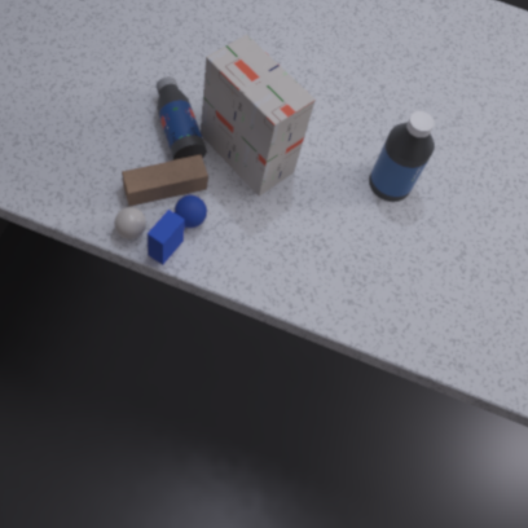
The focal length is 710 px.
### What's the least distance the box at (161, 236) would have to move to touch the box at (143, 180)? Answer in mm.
~48 mm

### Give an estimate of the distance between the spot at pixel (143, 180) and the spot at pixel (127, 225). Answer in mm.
~69 mm

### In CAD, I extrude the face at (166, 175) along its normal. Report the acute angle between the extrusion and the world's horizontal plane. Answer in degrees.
~90 degrees

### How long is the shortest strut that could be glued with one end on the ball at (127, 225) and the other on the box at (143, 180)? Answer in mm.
~15 mm

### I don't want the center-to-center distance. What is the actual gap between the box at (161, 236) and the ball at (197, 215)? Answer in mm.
~10 mm

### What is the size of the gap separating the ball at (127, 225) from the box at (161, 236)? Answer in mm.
~19 mm

